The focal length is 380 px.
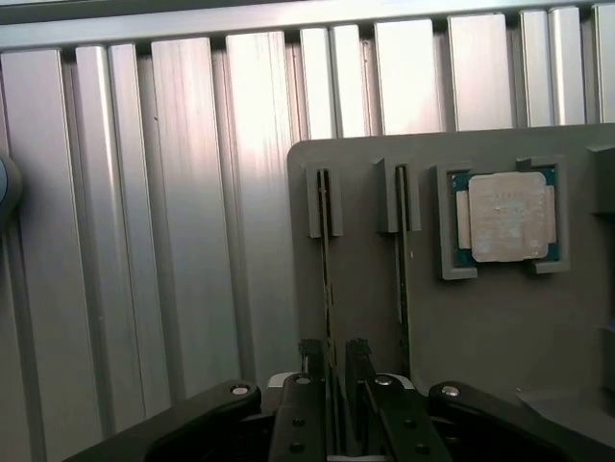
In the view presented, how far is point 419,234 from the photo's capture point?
0.643 ft

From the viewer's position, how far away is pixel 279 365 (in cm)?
20.5

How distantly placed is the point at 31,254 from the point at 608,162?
0.306 m

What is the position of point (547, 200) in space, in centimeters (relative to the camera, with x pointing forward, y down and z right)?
(18.5, -1.7, 11.9)

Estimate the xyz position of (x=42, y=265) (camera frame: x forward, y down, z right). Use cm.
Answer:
(20.3, 1.6, -14.3)

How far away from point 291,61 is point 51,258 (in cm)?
16.9

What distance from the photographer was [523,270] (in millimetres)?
198

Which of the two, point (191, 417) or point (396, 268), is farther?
point (396, 268)

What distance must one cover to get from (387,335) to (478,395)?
0.346ft

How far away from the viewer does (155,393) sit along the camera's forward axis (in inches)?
8.13

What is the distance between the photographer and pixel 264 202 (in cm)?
20.3

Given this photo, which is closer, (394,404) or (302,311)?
(394,404)

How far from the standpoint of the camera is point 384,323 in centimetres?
19.9

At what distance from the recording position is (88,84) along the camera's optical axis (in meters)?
0.201

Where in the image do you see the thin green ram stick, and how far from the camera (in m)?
(328, 279), 0.185 m

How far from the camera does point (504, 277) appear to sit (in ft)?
0.649

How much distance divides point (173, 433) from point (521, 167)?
19.5 cm

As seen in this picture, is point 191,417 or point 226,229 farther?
point 226,229
